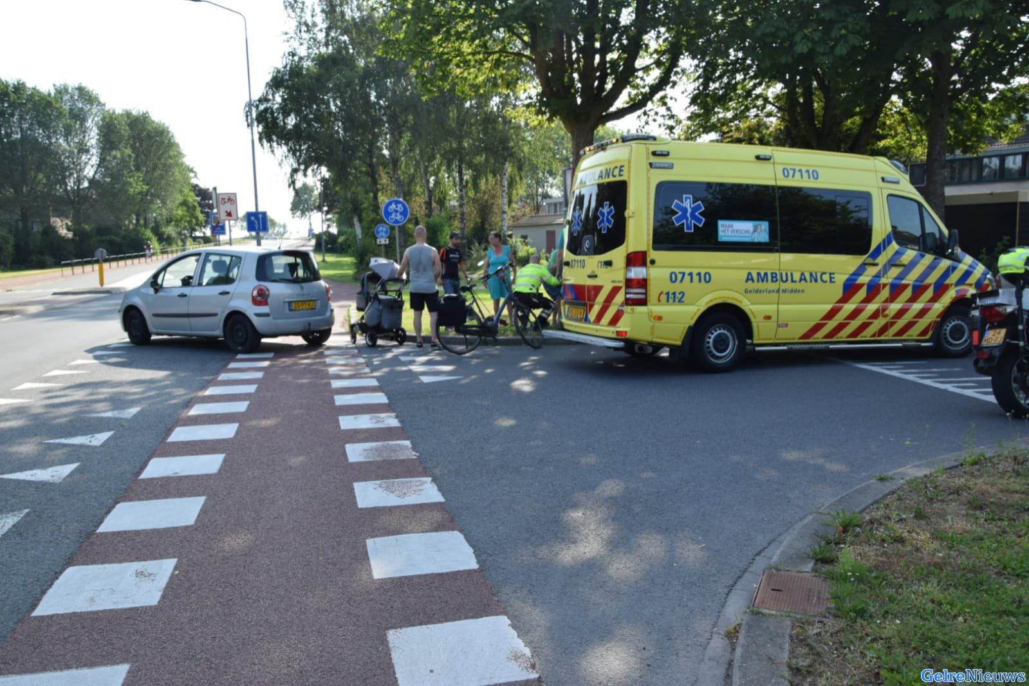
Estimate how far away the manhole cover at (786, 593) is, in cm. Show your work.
Endpoints: (757, 590), (828, 597)
Actual span ≈ 33.6 cm
Apparent span = √((828 - 757)² + (597 - 590)²) = 71 px
Focal length ≈ 810 px
Depth = focal length × actual span / apparent span = 810 × 33.6 / 71 = 383.3 cm
